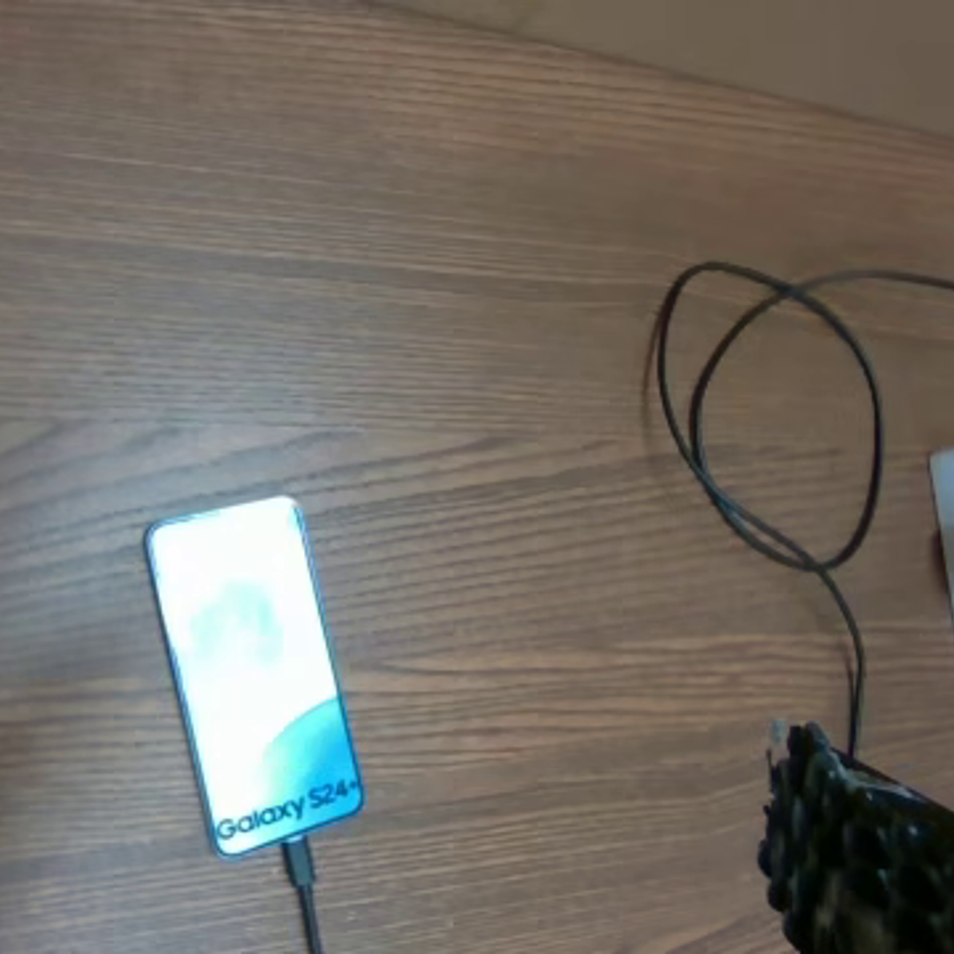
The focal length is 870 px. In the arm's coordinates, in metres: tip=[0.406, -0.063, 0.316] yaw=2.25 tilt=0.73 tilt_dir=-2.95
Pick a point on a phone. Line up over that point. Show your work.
Phone: at (229, 555)
Going straight down, the gripper lands at: (88, 667)
Gap right in the picture ≈ 0.060 m
Gap up in the picture ≈ 0.052 m
Picture right, in the arm's axes = (cos(yaw), sin(yaw)) = (cos(2.25), sin(2.25)) = (-0.628, 0.778)
Picture up, in the arm's axes = (-sin(yaw), cos(yaw)) = (-0.778, -0.628)
Move = gap right · picture right + gap up · picture up = 0.060 · (-0.628, 0.778) + 0.052 · (-0.778, -0.628) = (-0.078, 0.014) m
Target = tip + move = (0.406, -0.063) + (-0.078, 0.014) = (0.328, -0.049) m
Length of the move = √((-0.078)² + 0.014²) = 0.079 m
Lined up already (within 0.02 m)? 0.079 ≥ 0.02, so no
